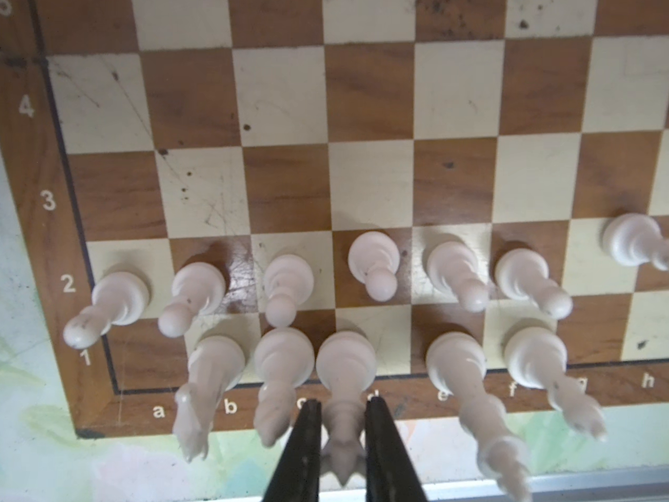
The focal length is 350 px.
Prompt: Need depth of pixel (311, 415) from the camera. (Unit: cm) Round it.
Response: approx. 9 centimeters

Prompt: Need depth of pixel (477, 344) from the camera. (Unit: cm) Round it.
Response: approx. 12 centimeters

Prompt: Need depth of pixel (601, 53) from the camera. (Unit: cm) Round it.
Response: approx. 10 centimeters

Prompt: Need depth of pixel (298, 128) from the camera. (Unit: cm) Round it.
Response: approx. 10 centimeters

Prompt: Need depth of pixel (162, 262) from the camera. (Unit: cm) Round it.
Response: approx. 12 centimeters

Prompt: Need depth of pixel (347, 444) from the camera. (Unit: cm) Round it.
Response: approx. 9 centimeters

